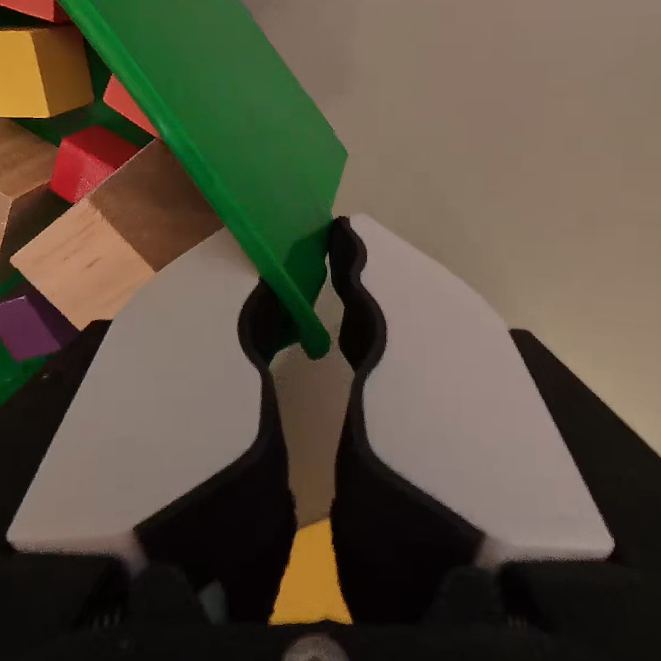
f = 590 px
* **extra depth of the surface at (292, 423) over the surface at (31, 170):** 11.2cm.
* **d_depth(the surface at (257, 8), the surface at (284, 99)):** 6.8cm.
* **viewer distance to the surface at (41, 88):** 16.7cm.
* **the surface at (37, 142) z-depth:** 19.5cm.
